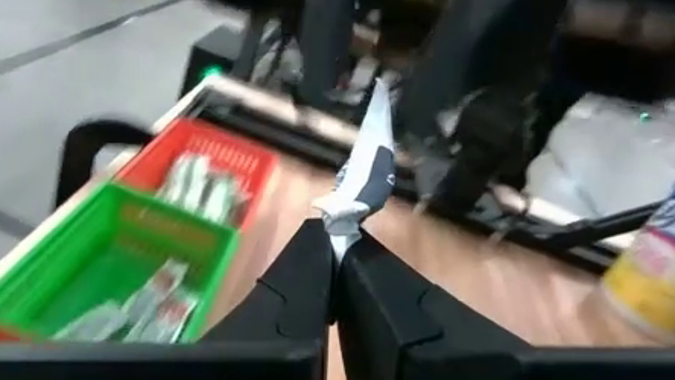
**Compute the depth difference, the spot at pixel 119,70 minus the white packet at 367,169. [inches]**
99.3 inches

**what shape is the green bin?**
It's a rectangular open-top bin.

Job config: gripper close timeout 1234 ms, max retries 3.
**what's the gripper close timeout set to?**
1234 ms

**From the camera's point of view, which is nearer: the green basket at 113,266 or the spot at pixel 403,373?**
The spot at pixel 403,373

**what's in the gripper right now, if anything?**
a white and dark grey packet

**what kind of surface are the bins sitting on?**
light wood-look tabletop

